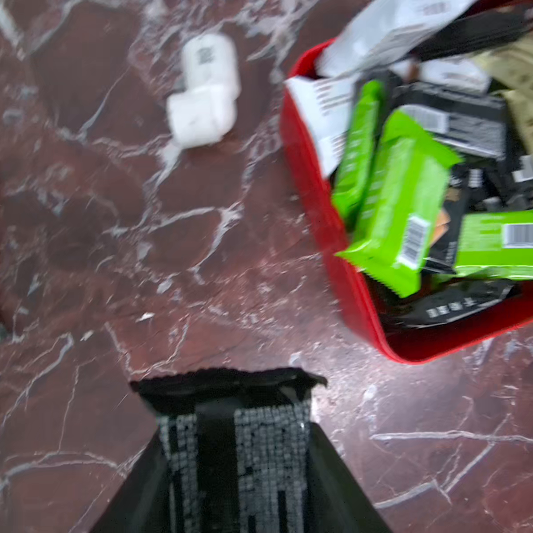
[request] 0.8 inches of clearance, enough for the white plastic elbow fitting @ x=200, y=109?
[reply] No.
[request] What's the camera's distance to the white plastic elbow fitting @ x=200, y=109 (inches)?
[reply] 7.9 inches.
